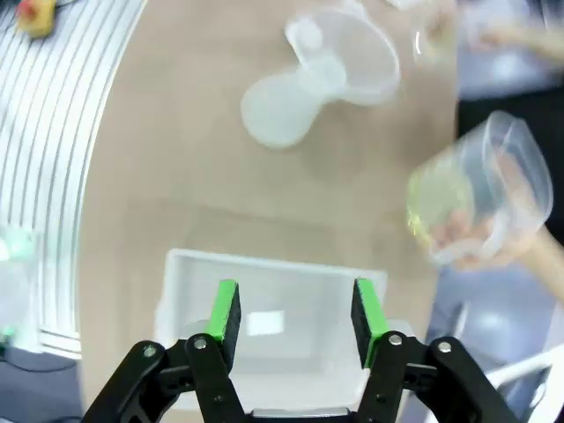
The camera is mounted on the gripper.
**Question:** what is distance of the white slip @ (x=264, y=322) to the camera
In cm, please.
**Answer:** 45 cm.

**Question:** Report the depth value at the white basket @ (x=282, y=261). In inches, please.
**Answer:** 18 in.

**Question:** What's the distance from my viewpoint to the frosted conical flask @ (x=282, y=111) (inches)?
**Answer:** 17 in.

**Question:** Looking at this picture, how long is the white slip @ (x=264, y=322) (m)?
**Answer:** 0.06 m.

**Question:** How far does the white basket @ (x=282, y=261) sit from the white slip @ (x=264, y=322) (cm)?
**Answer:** 10 cm.

